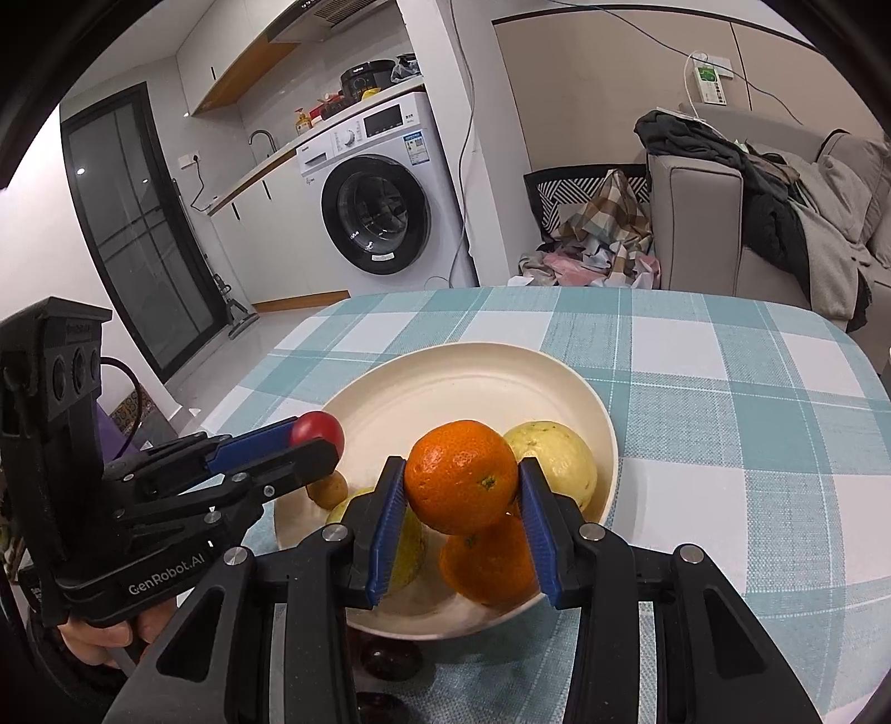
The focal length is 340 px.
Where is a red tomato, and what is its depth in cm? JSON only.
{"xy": [311, 426], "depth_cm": 15.7}
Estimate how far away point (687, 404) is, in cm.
18.6
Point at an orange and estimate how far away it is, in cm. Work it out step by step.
Location: (462, 466)
Opposite edges: (409, 501), (513, 453)
Apparent span = √((513 − 409)² + (501 − 453)²) = 115 px
Real span ≈ 3.8 cm
Depth = focal length × real span ÷ apparent span = 340 × 3.8 ÷ 115 = 11.2 cm
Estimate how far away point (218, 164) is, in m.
1.50
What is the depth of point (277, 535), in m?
0.15
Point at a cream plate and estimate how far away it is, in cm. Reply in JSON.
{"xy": [499, 385], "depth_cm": 23.3}
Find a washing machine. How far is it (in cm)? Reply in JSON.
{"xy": [376, 174], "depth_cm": 97.1}
